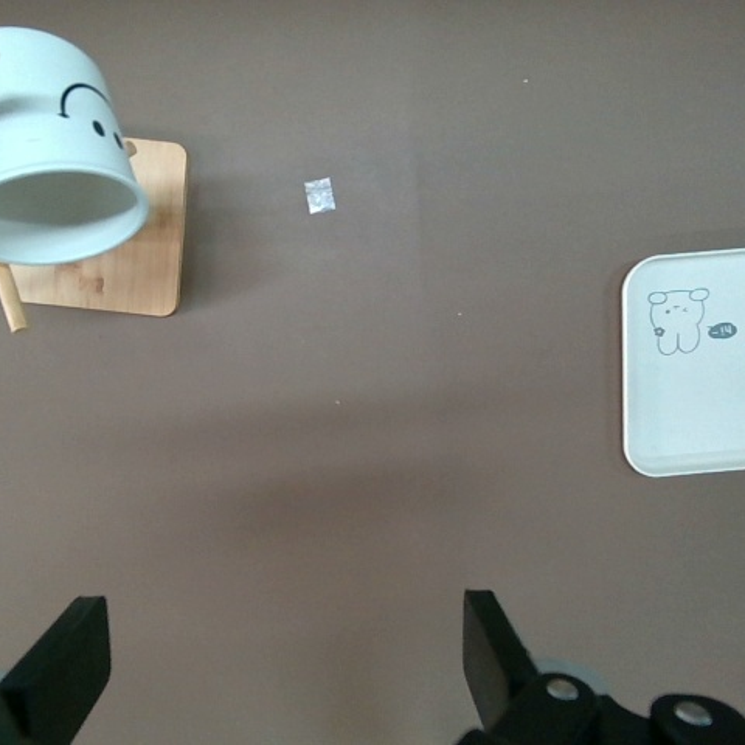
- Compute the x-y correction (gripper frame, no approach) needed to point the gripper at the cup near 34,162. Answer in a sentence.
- The in-plane displacement from the gripper axis to the cup near 34,162 amounts to 12.5 cm to the left and 15.2 cm up.
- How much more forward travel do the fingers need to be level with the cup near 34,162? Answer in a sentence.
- The approach-axis offset between the TCP and the cup near 34,162 is 12.4 cm.
